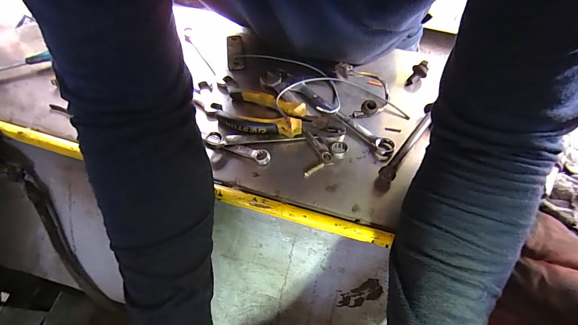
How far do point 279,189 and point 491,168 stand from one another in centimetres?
20.1

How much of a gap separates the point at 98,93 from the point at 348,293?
333 millimetres

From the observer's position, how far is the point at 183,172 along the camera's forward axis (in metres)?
0.278

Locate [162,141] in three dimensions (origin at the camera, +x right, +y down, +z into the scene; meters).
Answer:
(-0.114, -0.019, 0.267)

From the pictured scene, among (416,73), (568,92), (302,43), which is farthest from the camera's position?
(416,73)

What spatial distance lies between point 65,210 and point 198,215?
237 millimetres

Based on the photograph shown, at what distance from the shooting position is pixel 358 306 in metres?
0.360

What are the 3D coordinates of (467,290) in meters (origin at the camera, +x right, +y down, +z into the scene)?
(0.139, 0.100, 0.230)

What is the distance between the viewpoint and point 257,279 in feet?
1.226

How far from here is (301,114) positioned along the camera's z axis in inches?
14.14

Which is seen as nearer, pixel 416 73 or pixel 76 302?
pixel 416 73

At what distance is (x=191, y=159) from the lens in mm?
284

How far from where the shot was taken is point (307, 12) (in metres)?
0.295

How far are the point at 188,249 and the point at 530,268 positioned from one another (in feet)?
1.036

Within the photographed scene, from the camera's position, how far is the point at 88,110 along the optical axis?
0.249 meters

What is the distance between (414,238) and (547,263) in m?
0.134

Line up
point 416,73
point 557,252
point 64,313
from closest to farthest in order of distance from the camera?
point 557,252, point 416,73, point 64,313

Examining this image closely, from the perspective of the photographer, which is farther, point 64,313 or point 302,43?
point 64,313

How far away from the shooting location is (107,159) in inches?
10.05

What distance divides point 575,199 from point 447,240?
0.617 ft

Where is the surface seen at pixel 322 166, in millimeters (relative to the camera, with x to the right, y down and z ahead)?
(39, 5, 349)

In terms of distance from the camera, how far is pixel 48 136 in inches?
13.89

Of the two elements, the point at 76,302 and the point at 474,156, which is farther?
the point at 76,302
